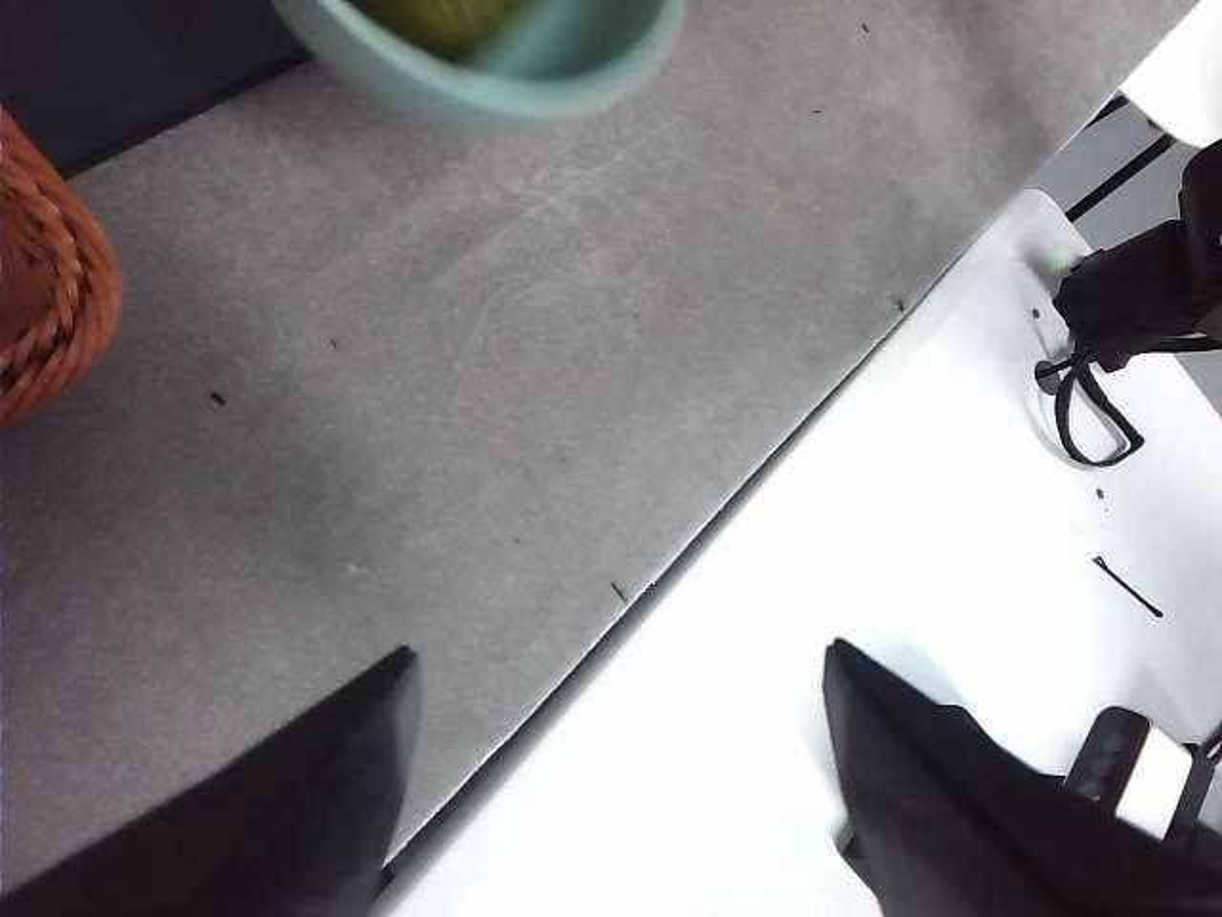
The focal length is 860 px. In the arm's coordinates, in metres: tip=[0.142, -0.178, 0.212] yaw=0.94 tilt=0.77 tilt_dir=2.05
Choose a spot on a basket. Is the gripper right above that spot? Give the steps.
Basket: at (62, 287)
Spot straight below the gripper: (400, 715)
Offset right in the image ≈ -0.105 m
Offset up in the image ≈ 0.102 m
Image right, in the arm's axes = (cos(yaw), sin(yaw)) = (cos(0.94), sin(0.94)) = (0.590, 0.808)
Image up, in the arm's axes = (-sin(yaw), cos(yaw)) = (-0.808, 0.590)
Move = offset right * image right + offset up * image up = -0.105 * (0.590, 0.808) + 0.102 * (-0.808, 0.590) = (-0.144, -0.025) m
Goal = tip + move = (0.142, -0.178) + (-0.144, -0.025) = (-0.002, -0.203) m
Distance to move = sqrt((-0.144)^2 + (-0.025)^2) = 0.146 m
Lined up (within 0.02 m)? 0.146 >= 0.02, so no
